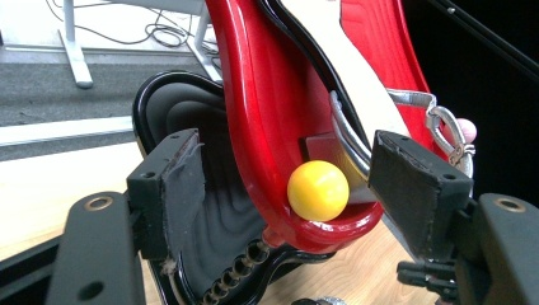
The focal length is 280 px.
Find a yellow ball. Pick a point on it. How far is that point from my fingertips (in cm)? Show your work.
Where the fingertips would meet: at (281, 140), depth ≈ 10.8 cm
Yellow ball: at (319, 189), depth ≈ 13.1 cm
Ahead = object depth - fingertip depth = 13.1 - 10.8 = 2.3 cm
Right of the fingertips ≈ 1.9 cm
Down from the fingertips ≈ 2.2 cm
Distance = √(ahead² + right² + down²) = √(2.3² + 1.9² + 2.2²) = 3.7 cm
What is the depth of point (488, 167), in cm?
100.1
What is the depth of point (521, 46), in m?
0.884
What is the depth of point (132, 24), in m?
1.855
